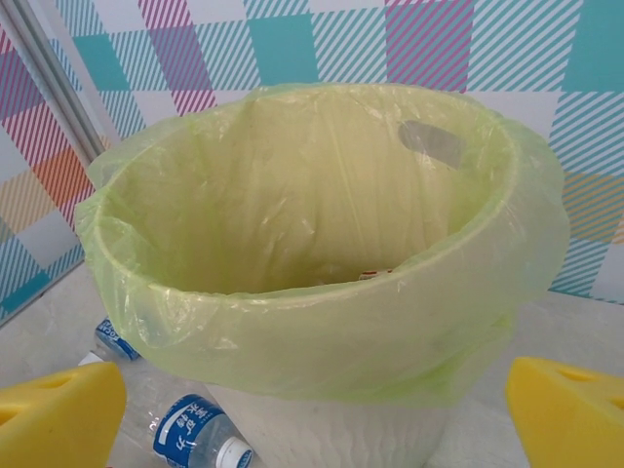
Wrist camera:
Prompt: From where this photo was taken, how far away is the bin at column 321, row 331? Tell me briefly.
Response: The bin at column 321, row 331 lies at roughly 0.153 metres from the camera.

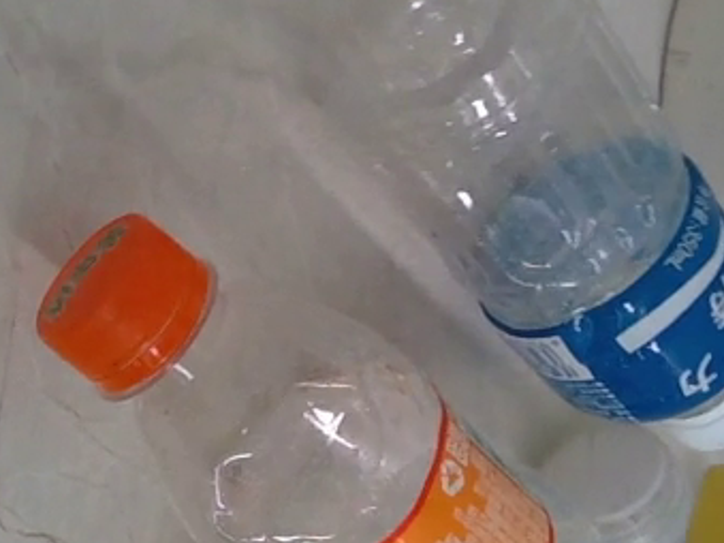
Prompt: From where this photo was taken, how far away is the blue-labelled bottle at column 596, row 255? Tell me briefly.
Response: The blue-labelled bottle at column 596, row 255 lies at roughly 0.205 metres from the camera.

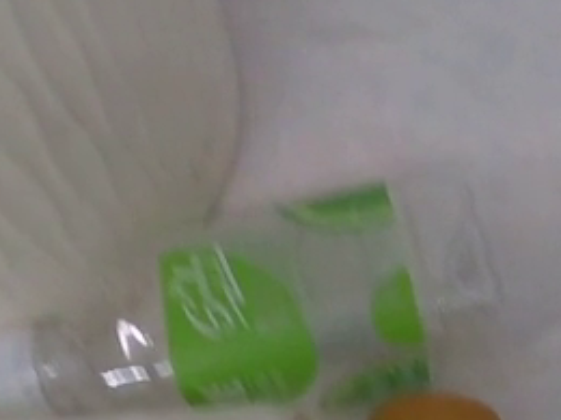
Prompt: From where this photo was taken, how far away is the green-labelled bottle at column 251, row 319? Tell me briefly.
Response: The green-labelled bottle at column 251, row 319 lies at roughly 0.239 metres from the camera.

